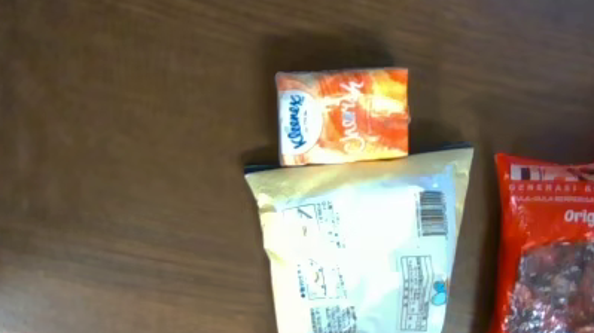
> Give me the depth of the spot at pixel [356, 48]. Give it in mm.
~299 mm.
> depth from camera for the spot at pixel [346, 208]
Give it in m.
~0.274 m.
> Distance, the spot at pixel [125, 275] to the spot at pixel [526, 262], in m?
~0.251 m.
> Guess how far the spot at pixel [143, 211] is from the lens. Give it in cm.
~30.8 cm.
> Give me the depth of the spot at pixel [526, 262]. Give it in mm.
~285 mm.
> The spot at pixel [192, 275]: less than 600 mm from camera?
Yes.
